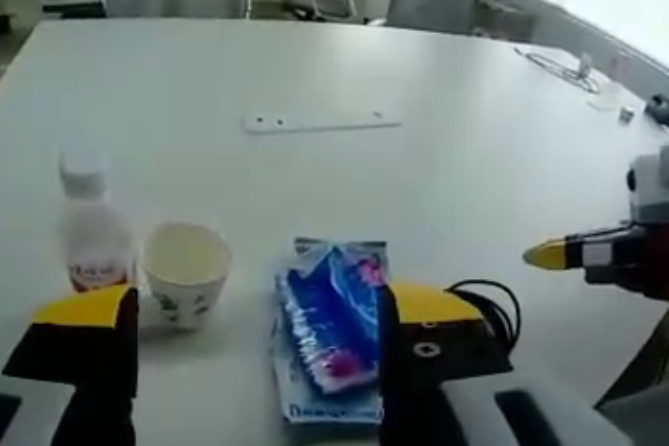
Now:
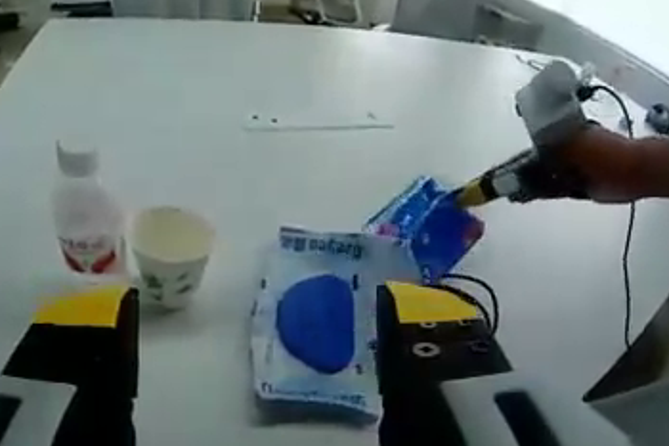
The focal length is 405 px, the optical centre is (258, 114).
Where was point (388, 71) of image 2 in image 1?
[390, 68]
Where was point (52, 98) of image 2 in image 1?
[47, 105]
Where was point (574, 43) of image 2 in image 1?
[569, 33]
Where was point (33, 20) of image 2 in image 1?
[24, 22]
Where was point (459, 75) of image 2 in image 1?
[462, 70]
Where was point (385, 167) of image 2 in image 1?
[395, 168]
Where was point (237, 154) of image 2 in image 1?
[244, 159]
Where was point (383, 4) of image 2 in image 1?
out of view
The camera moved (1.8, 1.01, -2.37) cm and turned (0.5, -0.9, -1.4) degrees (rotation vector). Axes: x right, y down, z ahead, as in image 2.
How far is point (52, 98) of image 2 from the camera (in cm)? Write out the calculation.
In image 1: (47, 105)
Lens distortion: too large to triangulate
Depth ~ 66.0 cm
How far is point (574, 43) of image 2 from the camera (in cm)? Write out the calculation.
In image 1: (569, 33)
Lens distortion: too large to triangulate
Depth ~ 210.4 cm
